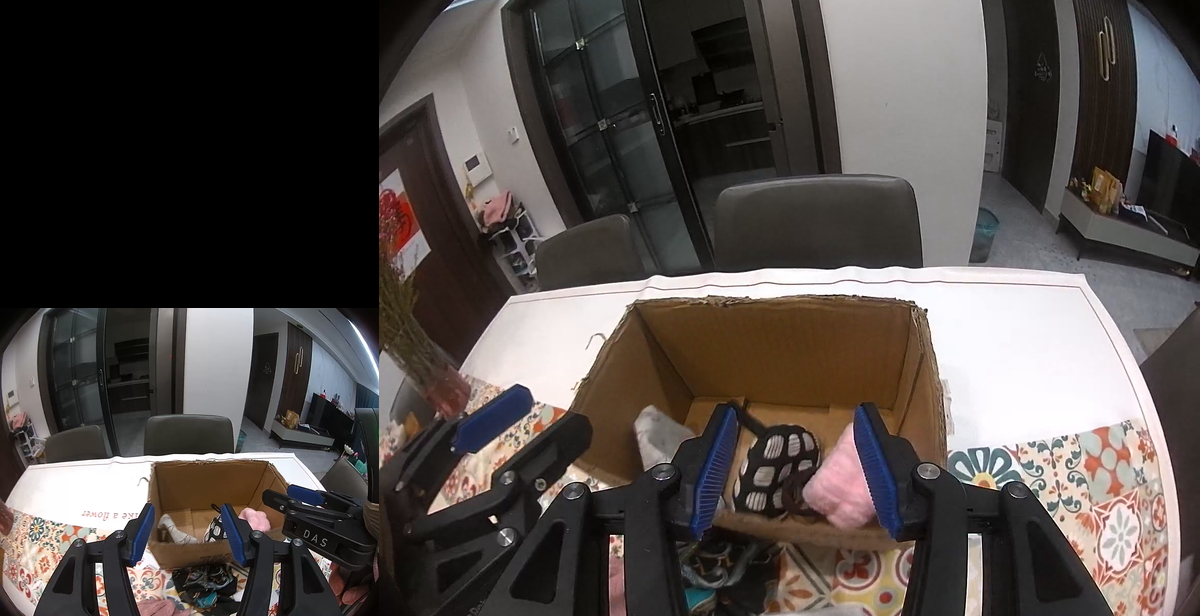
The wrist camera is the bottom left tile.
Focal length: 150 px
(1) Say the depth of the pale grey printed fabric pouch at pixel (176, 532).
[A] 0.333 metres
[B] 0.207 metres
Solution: [B] 0.207 metres
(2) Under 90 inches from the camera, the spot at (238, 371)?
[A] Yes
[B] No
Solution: [A] Yes
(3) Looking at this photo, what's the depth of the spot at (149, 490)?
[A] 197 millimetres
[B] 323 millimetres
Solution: [A] 197 millimetres
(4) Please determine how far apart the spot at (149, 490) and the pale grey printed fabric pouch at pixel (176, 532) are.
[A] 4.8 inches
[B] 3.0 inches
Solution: [B] 3.0 inches
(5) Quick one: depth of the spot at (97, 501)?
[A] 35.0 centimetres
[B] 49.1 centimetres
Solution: [A] 35.0 centimetres
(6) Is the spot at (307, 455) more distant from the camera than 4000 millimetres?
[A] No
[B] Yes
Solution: [A] No
